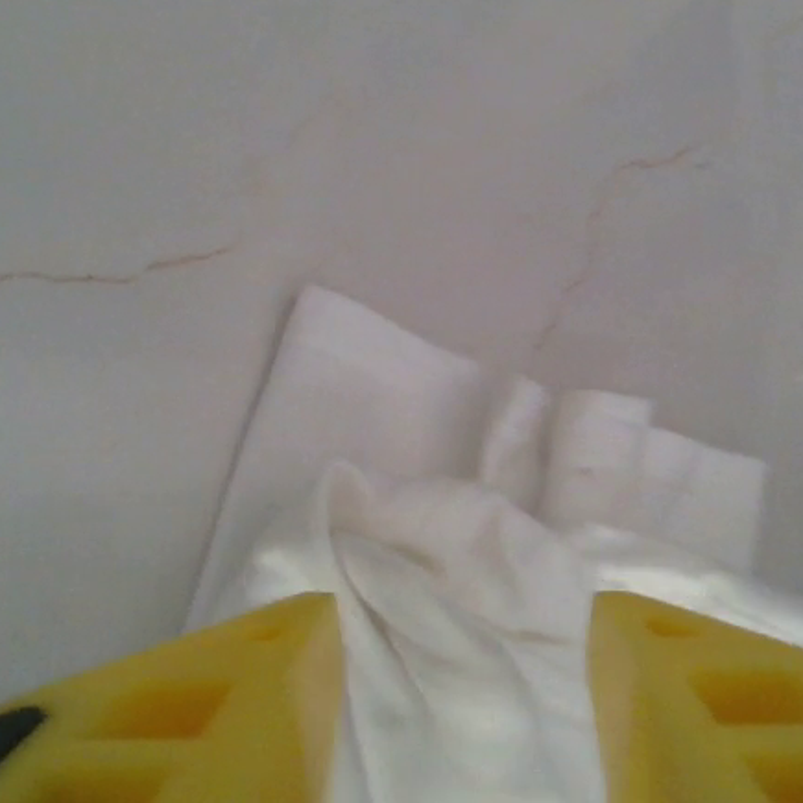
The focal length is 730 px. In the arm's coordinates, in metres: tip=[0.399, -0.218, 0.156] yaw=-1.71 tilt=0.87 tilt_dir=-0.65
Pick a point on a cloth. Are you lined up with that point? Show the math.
Cloth: at (462, 506)
Spot straight below the gripper: (239, 598)
Error right in the image ≈ 0.050 m
Error up in the image ≈ 0.024 m
Image right, in the arm's axes = (cos(yaw), sin(yaw)) = (cos(-1.71), sin(-1.71)) = (-0.139, -0.990)
Image up, in the arm's axes = (-sin(yaw), cos(yaw)) = (0.990, -0.139)
Move = error right · image right + error up · image up = 0.050 · (-0.139, -0.990) + 0.024 · (0.990, -0.139) = (0.017, -0.053) m
Target = tip + move = (0.399, -0.218) + (0.017, -0.053) = (0.416, -0.271) m
Length of the move = √(0.017² + (-0.053)²) = 0.056 m
Lined up (within 0.02 m)? 0.056 ≥ 0.02, so no
